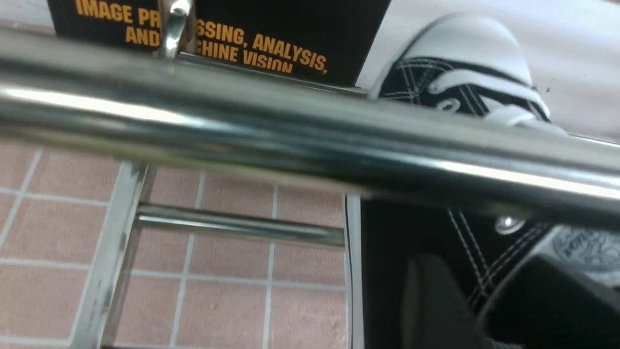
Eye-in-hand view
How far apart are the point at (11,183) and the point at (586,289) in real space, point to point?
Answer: 10.9 inches
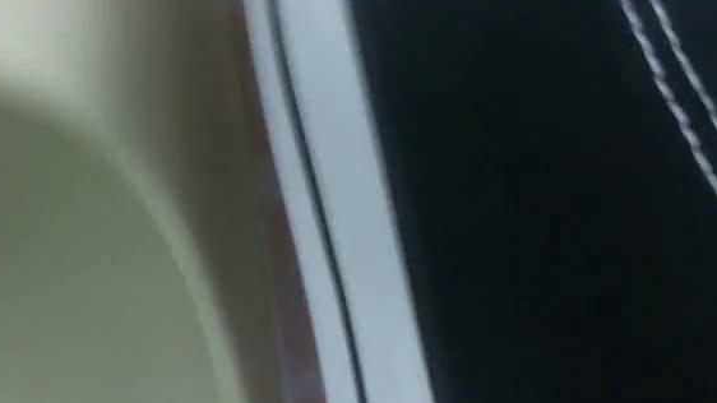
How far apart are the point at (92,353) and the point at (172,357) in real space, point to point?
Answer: 0.7 inches
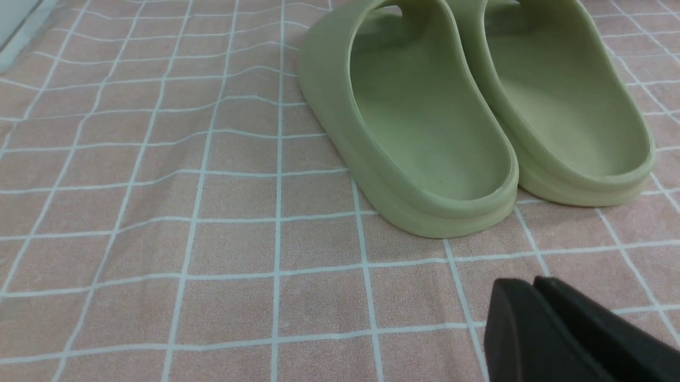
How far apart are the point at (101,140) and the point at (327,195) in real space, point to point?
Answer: 6.6 inches
